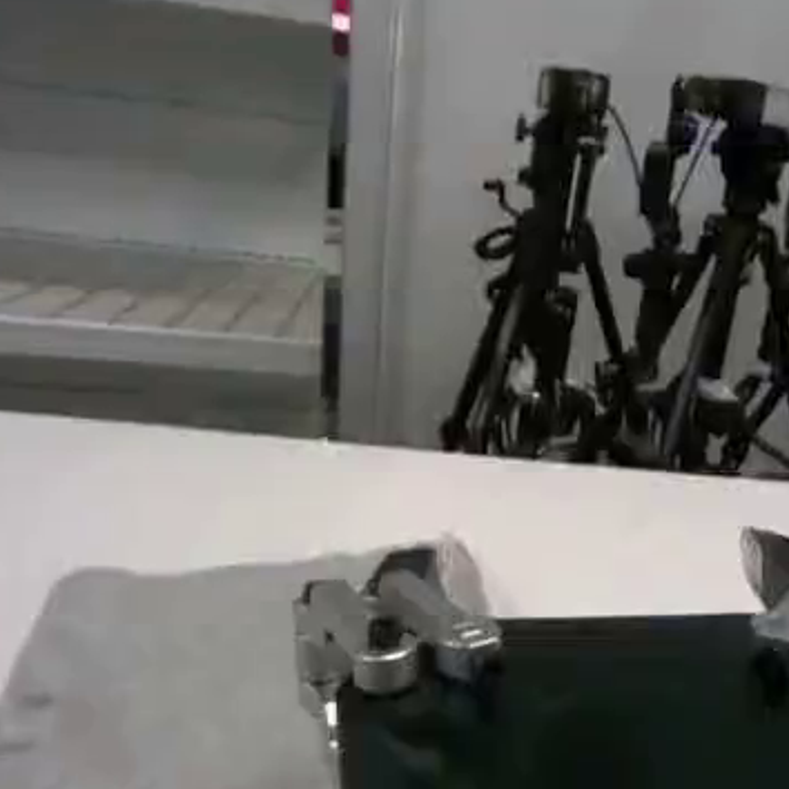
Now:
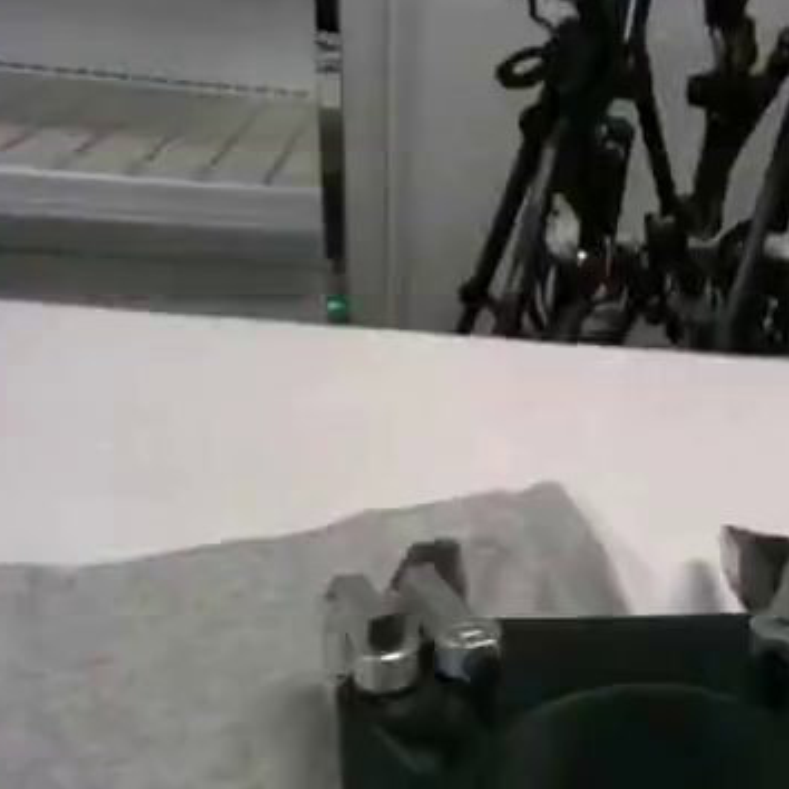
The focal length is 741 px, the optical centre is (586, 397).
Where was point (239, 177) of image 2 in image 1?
[257, 330]
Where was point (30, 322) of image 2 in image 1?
[112, 434]
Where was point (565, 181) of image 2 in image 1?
[523, 336]
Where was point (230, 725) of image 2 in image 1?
[243, 659]
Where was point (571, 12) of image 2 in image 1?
[531, 205]
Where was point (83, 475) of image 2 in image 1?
[153, 528]
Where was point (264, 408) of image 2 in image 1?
[271, 492]
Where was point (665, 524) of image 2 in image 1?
[534, 568]
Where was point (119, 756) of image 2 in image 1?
[179, 669]
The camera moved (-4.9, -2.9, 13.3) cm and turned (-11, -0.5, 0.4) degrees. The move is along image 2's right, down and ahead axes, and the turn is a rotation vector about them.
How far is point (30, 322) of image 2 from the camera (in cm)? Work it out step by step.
In image 1: (112, 434)
Lens distortion: too large to triangulate
Estimated depth ≈ 30.1 cm
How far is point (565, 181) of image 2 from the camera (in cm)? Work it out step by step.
In image 1: (523, 336)
Lens distortion: small
Corrected for the turn = (523, 336) rotated by (11, 0.5, -0.4) degrees = (526, 189)
Parallax in x = 526 - 565 = -39 px
Pixels from centre = 526 - 586 = -60 px
Depth = (focal length · move right - pixels from centre · move ahead) / parallax = (741 · (-4.9) - (-60) · 13.3) / (-39) = (-3630.9 - (-798)) / (-39) = -2832.9 / (-39) = 72.6 cm
